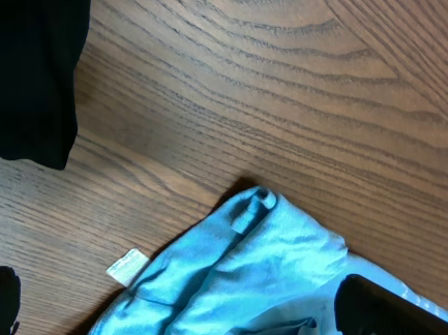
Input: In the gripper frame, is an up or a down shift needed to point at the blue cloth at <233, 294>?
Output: Shift down.
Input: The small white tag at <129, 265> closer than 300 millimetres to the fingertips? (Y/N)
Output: Y
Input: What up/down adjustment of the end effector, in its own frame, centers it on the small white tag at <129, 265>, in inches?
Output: It's 3.4 inches down.
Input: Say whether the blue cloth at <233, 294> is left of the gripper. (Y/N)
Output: N
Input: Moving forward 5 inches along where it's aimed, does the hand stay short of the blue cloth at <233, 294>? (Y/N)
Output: N
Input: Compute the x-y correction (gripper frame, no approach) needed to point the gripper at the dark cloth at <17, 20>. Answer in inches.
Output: Move the gripper 1.9 inches to the left and 2.7 inches up.
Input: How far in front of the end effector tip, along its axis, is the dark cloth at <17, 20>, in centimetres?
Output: About 4.0 centimetres along the axis.
